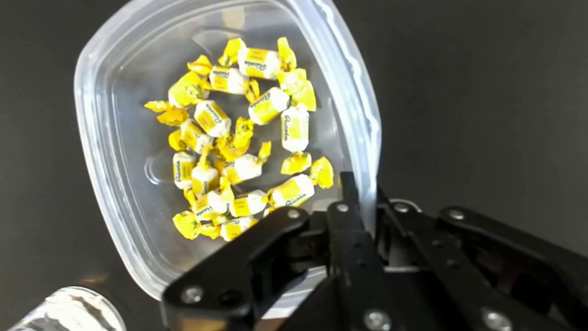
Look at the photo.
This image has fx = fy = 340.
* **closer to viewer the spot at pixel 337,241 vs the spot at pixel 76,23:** spot at pixel 337,241
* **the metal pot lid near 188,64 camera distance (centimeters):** no metal pot lid in this image
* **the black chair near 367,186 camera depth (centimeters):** no black chair in this image
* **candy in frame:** yep
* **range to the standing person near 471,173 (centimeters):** standing person not visible
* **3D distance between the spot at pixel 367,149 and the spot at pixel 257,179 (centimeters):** 11
